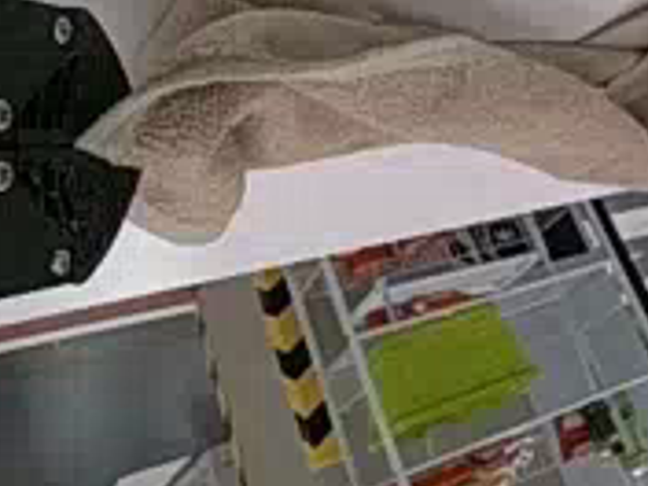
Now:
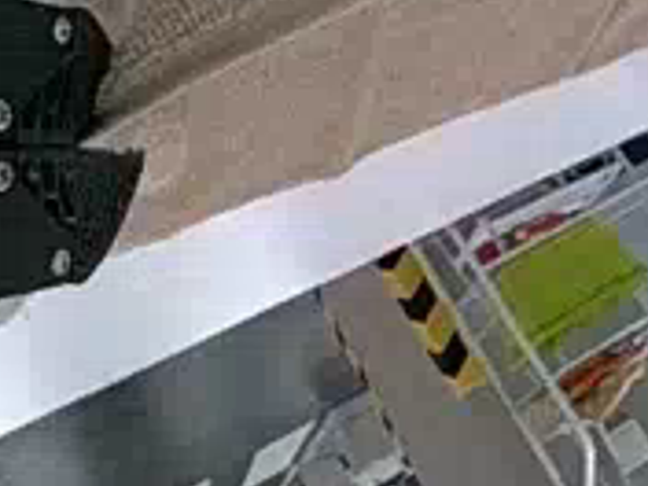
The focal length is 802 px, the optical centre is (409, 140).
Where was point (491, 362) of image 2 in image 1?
[347, 442]
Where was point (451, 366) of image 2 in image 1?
[313, 435]
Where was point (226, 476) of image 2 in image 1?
out of view
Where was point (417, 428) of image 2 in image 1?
out of view
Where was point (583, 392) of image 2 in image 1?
out of view
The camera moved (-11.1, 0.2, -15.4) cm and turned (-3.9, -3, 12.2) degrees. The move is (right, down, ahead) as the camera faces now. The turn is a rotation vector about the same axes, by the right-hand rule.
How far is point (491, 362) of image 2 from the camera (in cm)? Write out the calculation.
In image 1: (347, 442)
Lens distortion: small
Corrected for the turn = (347, 442) rotated by (3.9, 3, -12.2) degrees = (448, 383)
Parallax in x = 448 - 491 = -43 px
Pixels from centre = 448 - 409 = 39 px
Depth = (focal length * move right - pixels from centre * move ahead) / parallax = (802 * (-11.1) - 39 * (-15.4)) / (-43) = (-8902.2 - (-600.6)) / (-43) = -8301.6 / (-43) = 193.1 cm
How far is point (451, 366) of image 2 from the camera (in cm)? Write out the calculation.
In image 1: (313, 435)
Lens distortion: small
Corrected for the turn = (313, 435) rotated by (3.9, 3, -12.2) degrees = (414, 383)
Parallax in x = 414 - 451 = -37 px
Pixels from centre = 414 - 409 = 5 px
Depth = (focal length * move right - pixels from centre * move ahead) / parallax = (802 * (-11.1) - 5 * (-15.4)) / (-37) = (-8902.2 - (-77)) / (-37) = -8825.2 / (-37) = 238.5 cm
